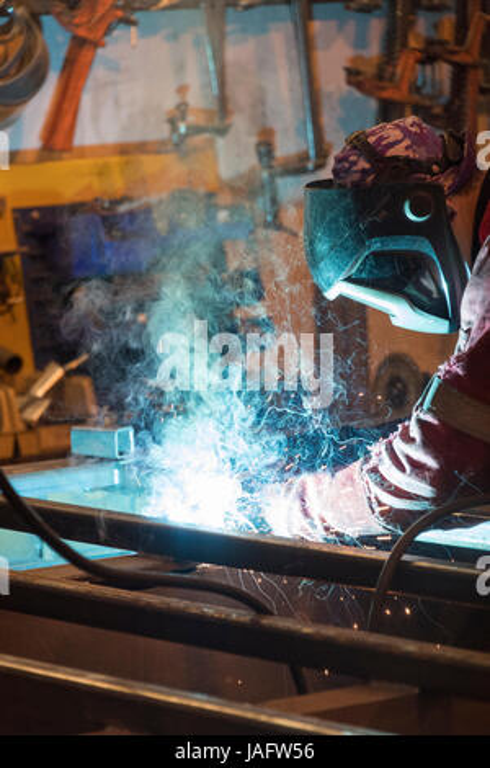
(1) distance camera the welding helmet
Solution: 6.0 feet.
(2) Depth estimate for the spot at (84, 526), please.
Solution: 5.6 feet.
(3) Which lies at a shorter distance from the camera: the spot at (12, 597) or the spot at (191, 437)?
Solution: The spot at (12, 597).
